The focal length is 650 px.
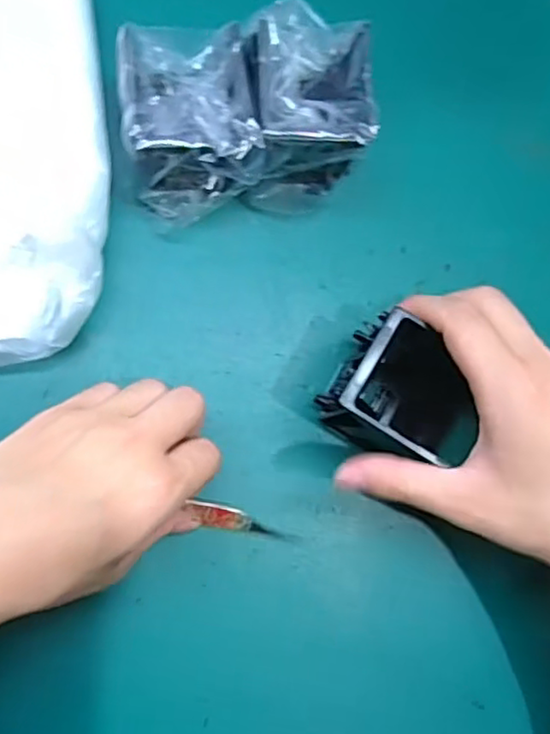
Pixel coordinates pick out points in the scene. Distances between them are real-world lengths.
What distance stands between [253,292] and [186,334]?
0.04m

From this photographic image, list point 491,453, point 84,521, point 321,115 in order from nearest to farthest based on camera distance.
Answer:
point 84,521
point 491,453
point 321,115

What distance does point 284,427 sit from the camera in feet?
1.18

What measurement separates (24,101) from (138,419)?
0.888 ft

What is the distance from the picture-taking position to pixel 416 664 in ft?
1.21

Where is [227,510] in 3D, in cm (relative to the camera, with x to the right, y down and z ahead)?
(-2.6, 7.6, 34.3)

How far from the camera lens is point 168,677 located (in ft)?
1.11

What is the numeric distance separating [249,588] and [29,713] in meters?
0.13

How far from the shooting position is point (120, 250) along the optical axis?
356 mm

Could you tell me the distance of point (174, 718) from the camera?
1.116ft

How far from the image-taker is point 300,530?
35.7 centimetres

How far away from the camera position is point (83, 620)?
0.32 m

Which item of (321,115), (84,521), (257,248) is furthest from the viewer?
(257,248)

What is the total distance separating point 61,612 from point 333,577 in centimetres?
14.7

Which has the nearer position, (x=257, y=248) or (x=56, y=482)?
(x=56, y=482)

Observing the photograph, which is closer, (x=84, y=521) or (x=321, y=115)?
(x=84, y=521)

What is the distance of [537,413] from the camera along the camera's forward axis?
280mm

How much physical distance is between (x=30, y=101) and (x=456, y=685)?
17.68 inches

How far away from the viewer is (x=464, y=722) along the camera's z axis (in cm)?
36.9

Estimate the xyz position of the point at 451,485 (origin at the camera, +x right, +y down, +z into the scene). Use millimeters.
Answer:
(77, 53, 295)

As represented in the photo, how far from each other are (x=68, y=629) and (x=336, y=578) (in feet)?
0.48

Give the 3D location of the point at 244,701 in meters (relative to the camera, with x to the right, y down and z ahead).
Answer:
(-0.017, 0.183, 0.350)

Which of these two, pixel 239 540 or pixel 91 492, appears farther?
pixel 239 540
